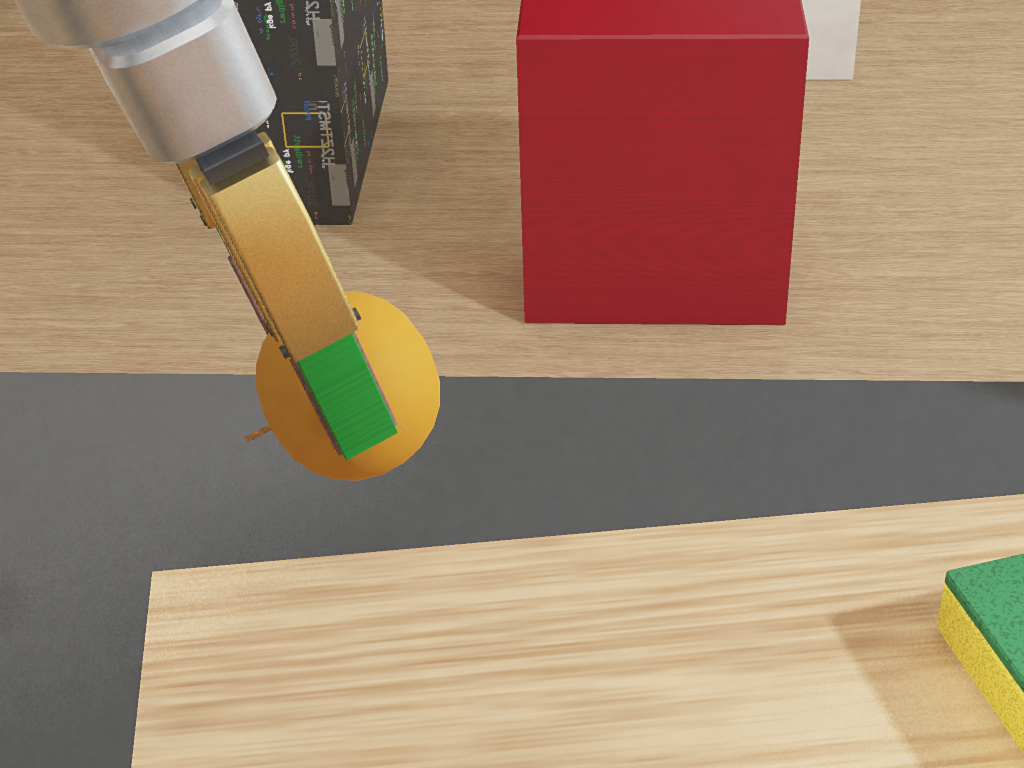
more remote of the point at <1009, 534> and the point at <508, 46> - The point at <508, 46>
estimated depth of the point at <992, 765> - 2.1 feet
the point at <935, 243> camera depth - 8.3 feet
the point at <25, 37> vs the point at <239, 216> farther - The point at <25, 37>
the point at <682, 20> depth from viewpoint - 7.0 feet
measured distance the point at <1009, 534> to the point at <239, 216> - 1.4 feet
